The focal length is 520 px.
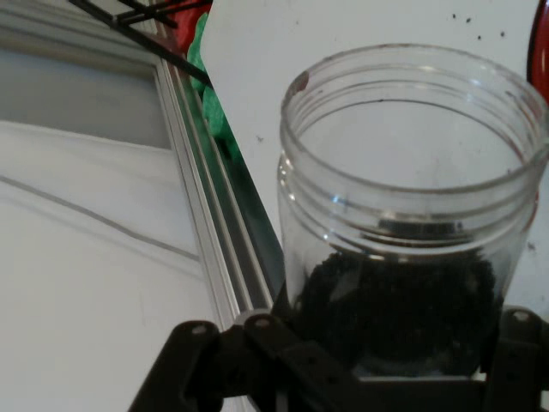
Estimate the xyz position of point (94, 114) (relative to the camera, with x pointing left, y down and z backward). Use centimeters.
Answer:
(30.7, -15.6, -89.2)

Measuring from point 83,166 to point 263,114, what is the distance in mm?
360

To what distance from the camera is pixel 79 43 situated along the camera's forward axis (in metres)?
0.975

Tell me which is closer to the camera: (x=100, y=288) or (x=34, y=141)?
(x=100, y=288)

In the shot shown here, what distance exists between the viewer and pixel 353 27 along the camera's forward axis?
43.2 centimetres

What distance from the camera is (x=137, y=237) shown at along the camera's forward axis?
0.726 meters

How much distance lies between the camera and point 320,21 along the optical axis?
480 millimetres

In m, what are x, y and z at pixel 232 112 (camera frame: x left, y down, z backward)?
(0.053, -0.115, -0.641)

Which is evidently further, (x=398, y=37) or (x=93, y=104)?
(x=93, y=104)

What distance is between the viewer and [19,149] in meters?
0.759

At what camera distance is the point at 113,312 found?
0.625 meters

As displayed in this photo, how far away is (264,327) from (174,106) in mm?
810

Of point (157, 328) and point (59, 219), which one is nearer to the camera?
point (157, 328)

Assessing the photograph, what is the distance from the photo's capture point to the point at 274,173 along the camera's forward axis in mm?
522

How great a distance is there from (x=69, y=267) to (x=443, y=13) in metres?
0.516

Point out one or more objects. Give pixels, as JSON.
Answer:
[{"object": "jar", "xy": [402, 223]}]

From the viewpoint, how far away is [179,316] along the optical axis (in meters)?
0.657

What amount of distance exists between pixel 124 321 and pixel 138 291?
0.050m
